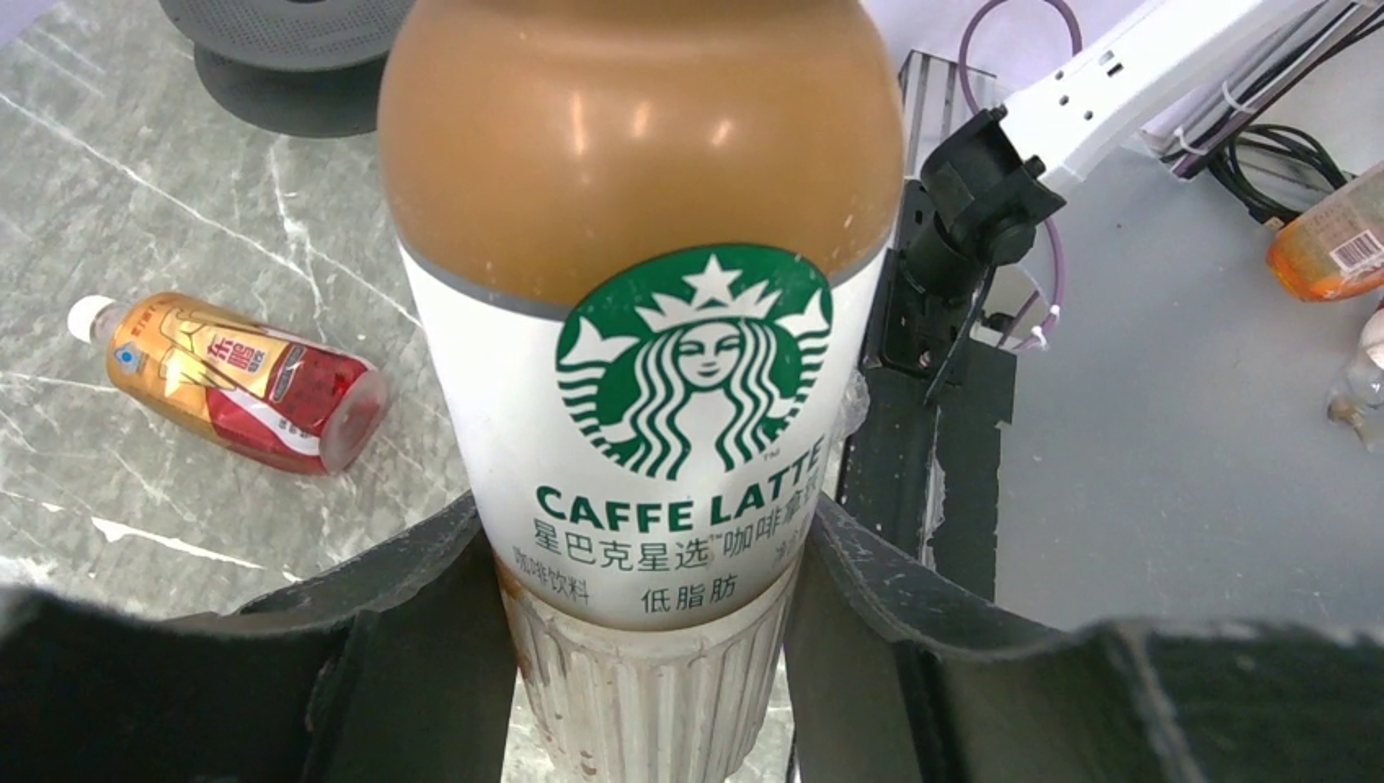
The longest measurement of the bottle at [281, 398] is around 18.6 cm.
